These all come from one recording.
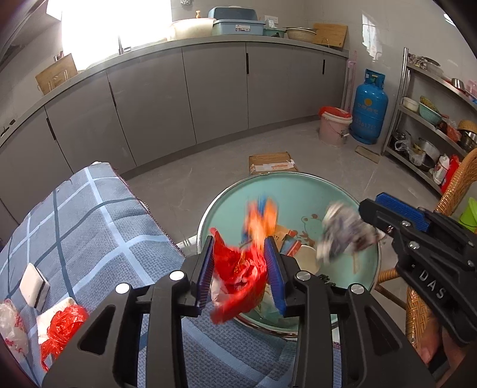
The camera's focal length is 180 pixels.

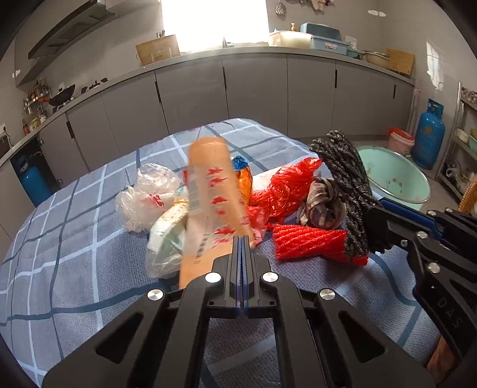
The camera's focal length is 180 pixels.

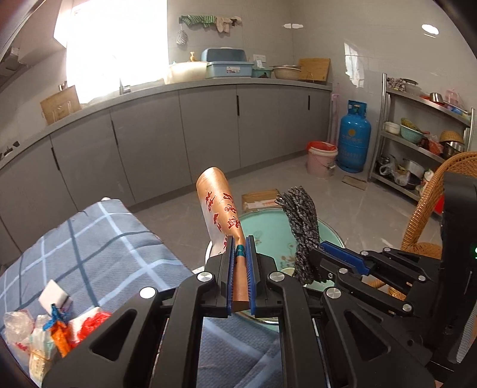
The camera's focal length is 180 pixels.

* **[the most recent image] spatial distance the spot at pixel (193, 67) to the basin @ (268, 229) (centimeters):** 107.2
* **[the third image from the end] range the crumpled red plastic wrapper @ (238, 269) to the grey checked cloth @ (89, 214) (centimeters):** 25.0
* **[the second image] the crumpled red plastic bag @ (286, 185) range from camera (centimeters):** 22.5
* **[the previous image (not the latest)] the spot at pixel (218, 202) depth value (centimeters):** 14.8
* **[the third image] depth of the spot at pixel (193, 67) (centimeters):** 90.5
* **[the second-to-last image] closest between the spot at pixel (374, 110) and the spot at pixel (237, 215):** spot at pixel (237, 215)
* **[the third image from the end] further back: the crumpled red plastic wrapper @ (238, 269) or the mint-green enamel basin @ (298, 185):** mint-green enamel basin
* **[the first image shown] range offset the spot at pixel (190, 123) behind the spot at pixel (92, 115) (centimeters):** 37.5
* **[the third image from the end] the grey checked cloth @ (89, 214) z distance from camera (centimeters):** 21.4
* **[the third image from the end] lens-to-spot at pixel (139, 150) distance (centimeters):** 98.5
